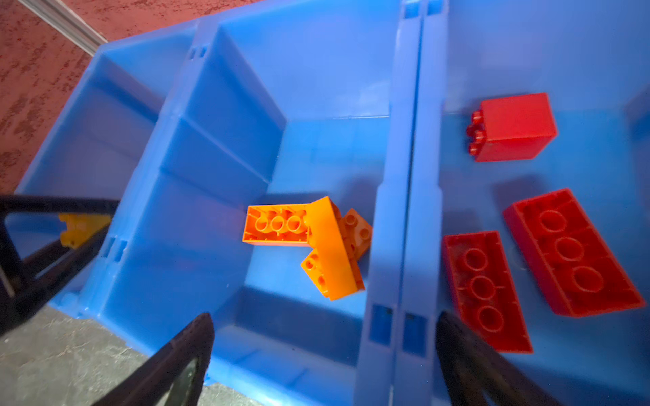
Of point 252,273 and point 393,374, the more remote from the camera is point 252,273.
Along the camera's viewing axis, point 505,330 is 5 inches out.
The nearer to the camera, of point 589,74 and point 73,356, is point 589,74.
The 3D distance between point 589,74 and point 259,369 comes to 11 inches.
